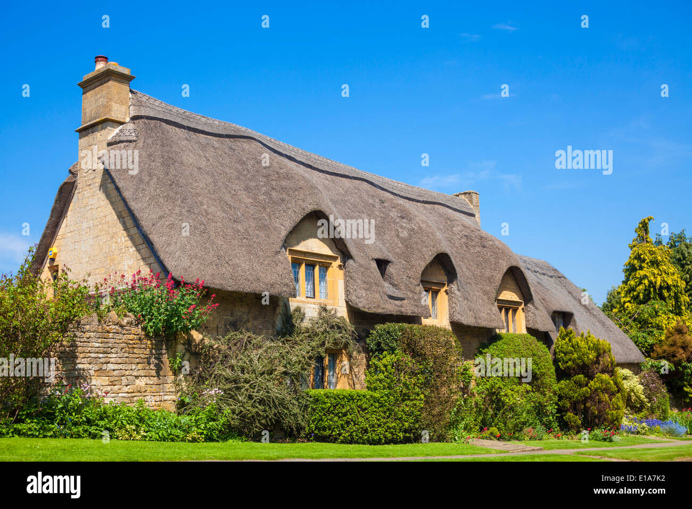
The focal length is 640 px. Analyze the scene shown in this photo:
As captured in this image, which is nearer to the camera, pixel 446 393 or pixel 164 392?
pixel 164 392

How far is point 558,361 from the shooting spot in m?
23.5

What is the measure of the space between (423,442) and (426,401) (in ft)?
3.68

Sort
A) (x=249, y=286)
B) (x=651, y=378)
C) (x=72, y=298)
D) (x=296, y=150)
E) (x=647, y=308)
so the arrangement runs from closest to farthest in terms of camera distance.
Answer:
(x=72, y=298) < (x=249, y=286) < (x=296, y=150) < (x=651, y=378) < (x=647, y=308)

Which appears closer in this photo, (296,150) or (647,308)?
(296,150)

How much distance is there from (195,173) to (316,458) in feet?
26.3

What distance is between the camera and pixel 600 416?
2188 centimetres

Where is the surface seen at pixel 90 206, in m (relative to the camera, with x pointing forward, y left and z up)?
(16.66, 6.69, 1.26)

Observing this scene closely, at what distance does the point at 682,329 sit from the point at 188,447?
26.2m

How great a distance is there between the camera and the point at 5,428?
10.6 metres

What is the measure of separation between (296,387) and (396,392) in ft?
9.28

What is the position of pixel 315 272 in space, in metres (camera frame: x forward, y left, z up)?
(17.17, 0.81, -0.50)

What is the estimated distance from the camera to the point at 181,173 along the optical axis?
1535 cm

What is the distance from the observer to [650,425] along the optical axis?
78.7 ft

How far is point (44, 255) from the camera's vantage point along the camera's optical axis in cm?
1828

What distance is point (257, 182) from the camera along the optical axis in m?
17.1

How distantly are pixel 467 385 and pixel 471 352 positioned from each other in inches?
53.0

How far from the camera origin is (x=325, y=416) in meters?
15.2

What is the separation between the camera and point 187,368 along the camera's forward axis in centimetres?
1371

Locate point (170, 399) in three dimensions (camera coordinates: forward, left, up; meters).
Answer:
(13.38, 3.70, -3.04)

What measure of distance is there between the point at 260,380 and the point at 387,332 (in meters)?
4.46

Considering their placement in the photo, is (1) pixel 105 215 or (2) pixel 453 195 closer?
(1) pixel 105 215

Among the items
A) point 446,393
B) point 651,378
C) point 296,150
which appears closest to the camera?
point 446,393
